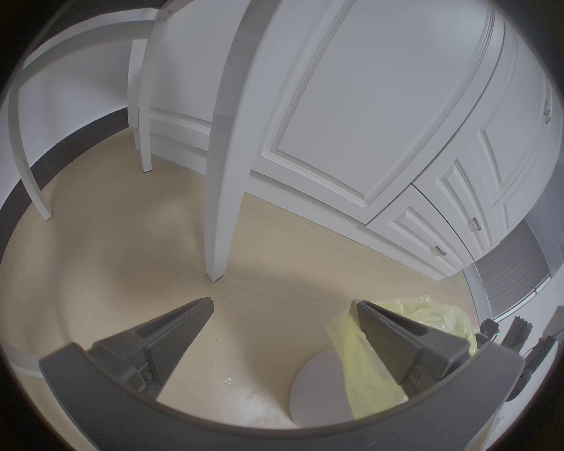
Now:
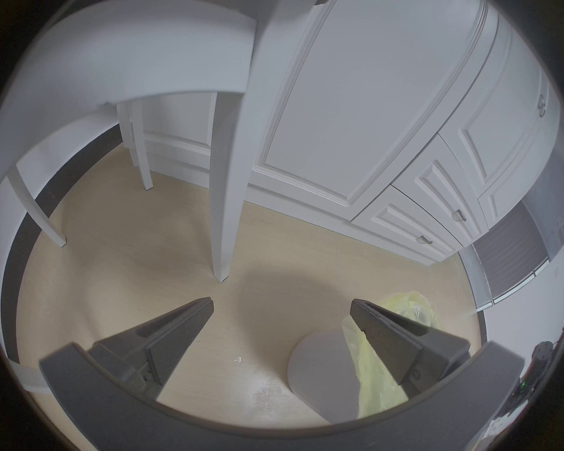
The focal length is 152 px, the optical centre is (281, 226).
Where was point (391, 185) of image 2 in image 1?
[412, 184]
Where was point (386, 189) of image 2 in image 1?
[406, 189]
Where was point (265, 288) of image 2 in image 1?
[268, 294]
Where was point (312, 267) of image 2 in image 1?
[323, 274]
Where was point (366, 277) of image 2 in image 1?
[379, 288]
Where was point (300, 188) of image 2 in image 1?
[314, 182]
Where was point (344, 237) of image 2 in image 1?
[356, 243]
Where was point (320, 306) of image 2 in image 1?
[331, 319]
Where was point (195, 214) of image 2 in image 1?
[193, 202]
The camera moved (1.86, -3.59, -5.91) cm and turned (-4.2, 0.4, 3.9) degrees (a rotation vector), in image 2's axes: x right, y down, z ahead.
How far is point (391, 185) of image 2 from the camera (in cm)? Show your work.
Same point in image 1: (412, 184)
Lens distortion: too large to triangulate
Estimated depth ~ 35.8 cm
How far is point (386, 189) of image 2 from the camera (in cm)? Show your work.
Same point in image 1: (406, 189)
Lens distortion: too large to triangulate
Estimated depth ~ 37.0 cm
